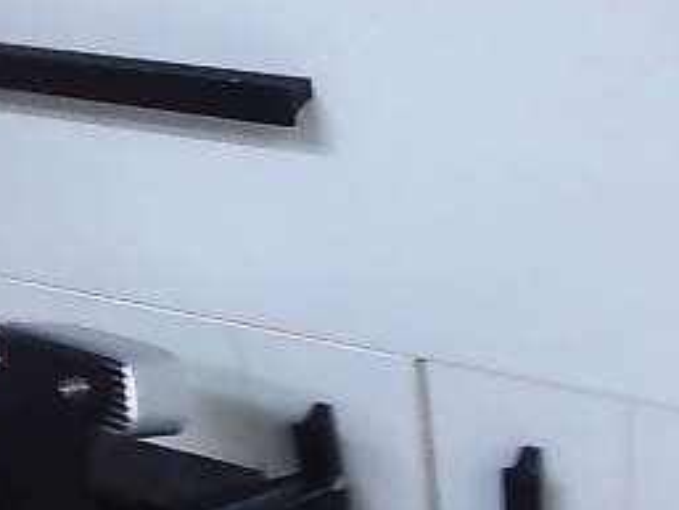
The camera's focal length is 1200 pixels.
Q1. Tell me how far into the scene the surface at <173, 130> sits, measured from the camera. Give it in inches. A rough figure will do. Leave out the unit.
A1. 15

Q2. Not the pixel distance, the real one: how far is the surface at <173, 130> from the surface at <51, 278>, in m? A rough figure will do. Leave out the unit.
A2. 0.10

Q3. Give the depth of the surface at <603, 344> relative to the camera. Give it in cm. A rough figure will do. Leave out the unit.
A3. 36

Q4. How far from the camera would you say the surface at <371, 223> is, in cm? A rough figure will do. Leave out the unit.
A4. 37

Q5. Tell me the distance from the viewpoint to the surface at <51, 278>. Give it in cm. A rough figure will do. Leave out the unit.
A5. 45

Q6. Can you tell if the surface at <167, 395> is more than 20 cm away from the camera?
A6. yes

